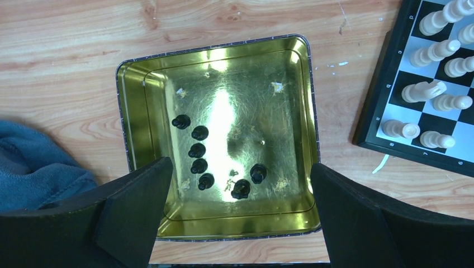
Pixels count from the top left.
Question: How far away from the viewer does the blue cloth at (43, 177) sit?
Answer: 24.1 centimeters

Question: Checking: how far is the board at (396, 73) from my camera right now?
Answer: 22.1 centimeters

Question: How far should I advance the hand so its fingertips are level with the gold tray at (237, 85)?
Answer: 12.0 centimeters

Question: pointing line of jaws within 5 centimeters of the gold tray at (237, 85)
Write 1 for yes and 0 for no.
Answer: 1

